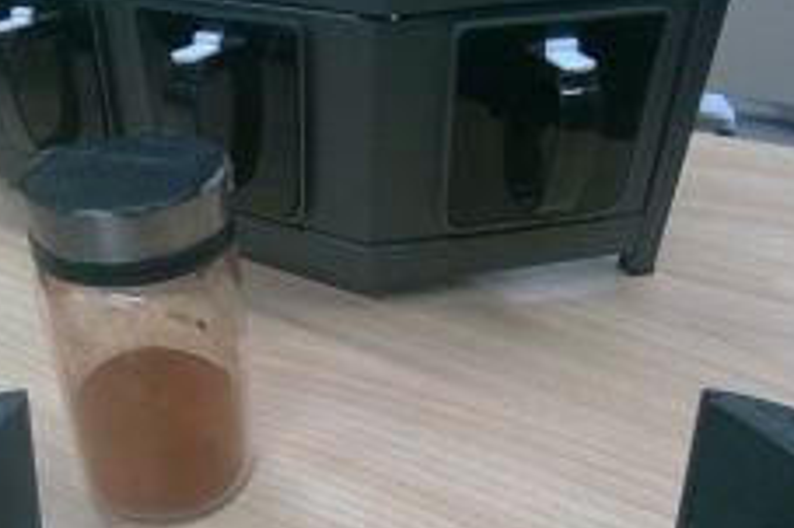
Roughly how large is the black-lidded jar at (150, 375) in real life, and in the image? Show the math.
Physical size ≈ 13.3 cm
Edge pixels: (120, 136), (168, 518)
Apparent size = √((168 − 120)² + (518 − 136)²) = 385 px
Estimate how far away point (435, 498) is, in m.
0.290
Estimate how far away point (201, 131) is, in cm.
37.8
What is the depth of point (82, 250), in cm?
22.1
